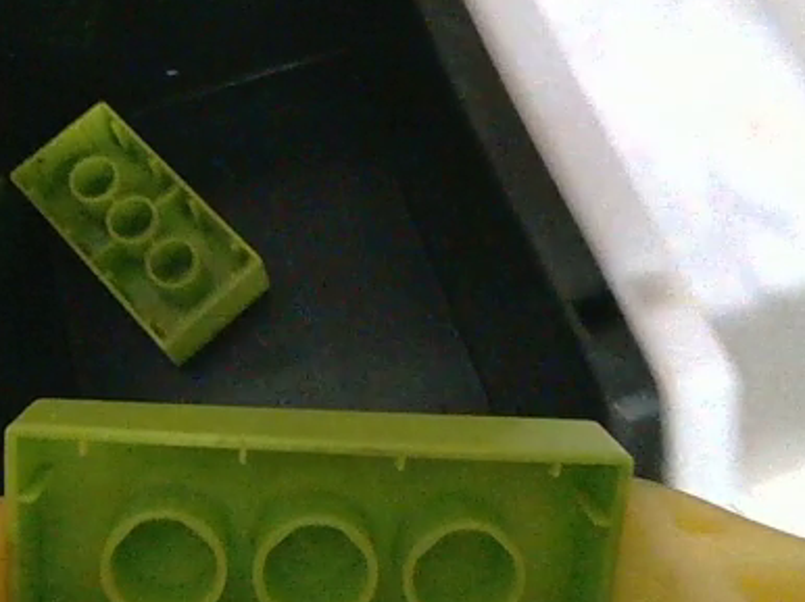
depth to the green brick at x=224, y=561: 8.0 cm
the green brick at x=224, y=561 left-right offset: 0.9 cm to the left
